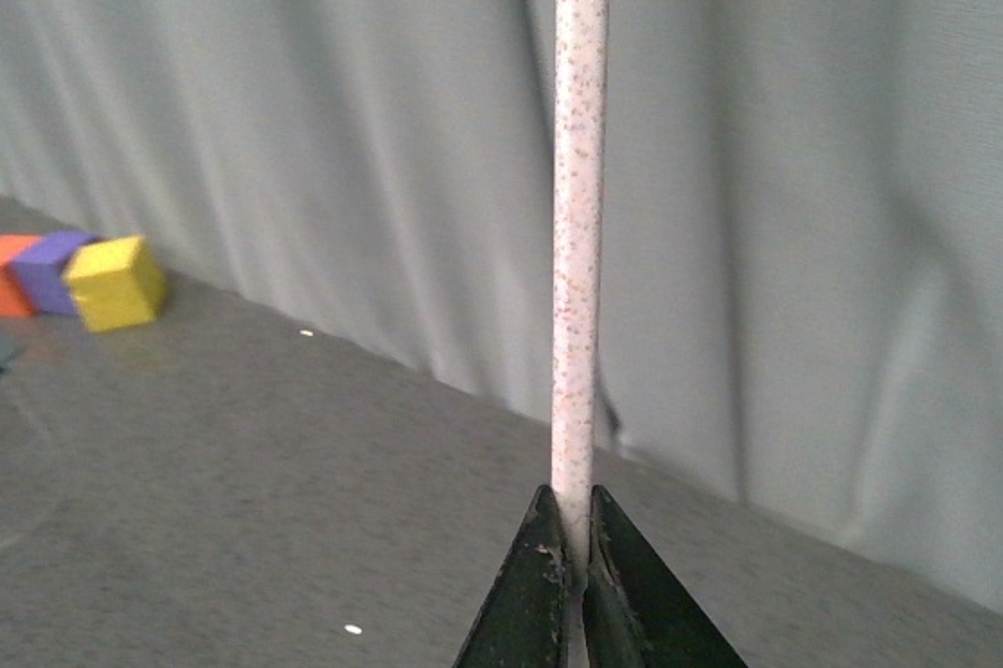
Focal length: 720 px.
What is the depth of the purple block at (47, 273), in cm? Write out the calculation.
True size: about 7.7 cm
Opposite edges: (37, 308), (60, 232)
Size in the image = sqrt((60 - 37)^2 + (308 - 232)^2) = 79 px
Depth = focal length * true size / size in the image = 720 * 7.7 / 79 = 70.2 cm
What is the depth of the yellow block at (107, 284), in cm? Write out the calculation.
True size: about 8.1 cm
Opposite edges: (72, 292), (161, 274)
Size in the image = sqrt((161 - 72)^2 + (292 - 274)^2) = 91 px
Depth = focal length * true size / size in the image = 720 * 8.1 / 91 = 64.1 cm
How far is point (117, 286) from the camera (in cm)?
64.7
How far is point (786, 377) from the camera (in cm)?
37.8
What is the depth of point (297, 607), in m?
0.404
